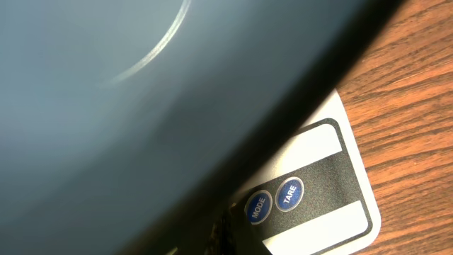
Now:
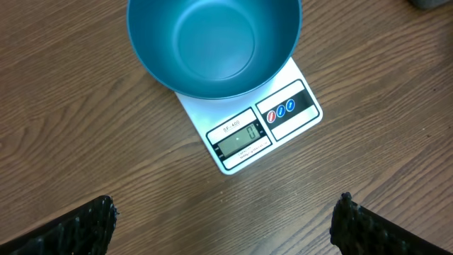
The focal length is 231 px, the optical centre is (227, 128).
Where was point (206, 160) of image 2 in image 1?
out of view
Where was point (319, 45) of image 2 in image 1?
[399, 23]
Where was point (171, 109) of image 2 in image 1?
out of view
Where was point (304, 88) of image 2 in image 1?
[340, 149]
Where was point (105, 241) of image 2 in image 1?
on the gripper
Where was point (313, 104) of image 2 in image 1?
[358, 198]
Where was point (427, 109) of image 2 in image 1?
out of view
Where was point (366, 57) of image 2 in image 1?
out of view
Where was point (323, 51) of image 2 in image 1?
[406, 40]
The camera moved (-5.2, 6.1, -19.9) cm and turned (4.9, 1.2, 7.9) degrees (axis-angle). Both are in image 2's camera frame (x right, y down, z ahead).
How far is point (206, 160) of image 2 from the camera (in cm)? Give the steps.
Same point in image 1: out of view, so can't triangulate
Estimated depth ≈ 30.7 cm
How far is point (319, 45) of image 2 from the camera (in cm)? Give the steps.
Same point in image 1: (399, 23)
Lens distortion: small
Corrected for the turn = (399, 23) rotated by (-4.9, -1.2, -7.9) degrees = (372, 26)
Shift in x = 372 − 319 = 53 px
Pixels from centre = 372 − 227 = 145 px
Depth = (focal length × move right − pixels from centre × move ahead) / shift = (231 × (-5.2) − 145 × (-19.9)) / 53 = (-1201.2 − (-2885.5)) / 53 = 1684.3 / 53 = 31.8 cm
